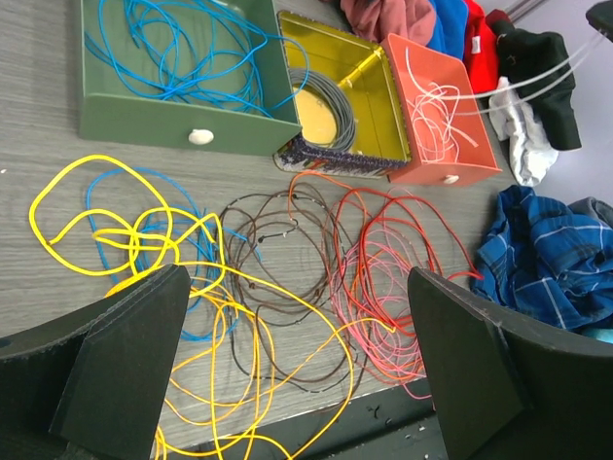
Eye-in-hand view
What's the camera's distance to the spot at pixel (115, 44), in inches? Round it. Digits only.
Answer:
14
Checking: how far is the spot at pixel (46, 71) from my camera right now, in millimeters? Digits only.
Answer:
309
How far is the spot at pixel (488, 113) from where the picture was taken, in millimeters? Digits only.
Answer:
740
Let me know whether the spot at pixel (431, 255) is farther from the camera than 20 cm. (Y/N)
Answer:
Y
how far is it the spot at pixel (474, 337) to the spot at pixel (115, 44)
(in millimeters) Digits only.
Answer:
388
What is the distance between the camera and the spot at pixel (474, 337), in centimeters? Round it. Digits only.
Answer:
9
